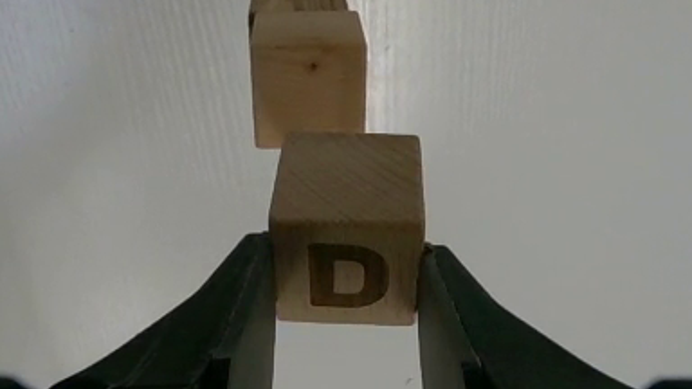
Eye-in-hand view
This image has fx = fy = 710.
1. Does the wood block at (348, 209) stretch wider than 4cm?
no
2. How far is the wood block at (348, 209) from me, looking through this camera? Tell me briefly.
Approximately 13.6cm.
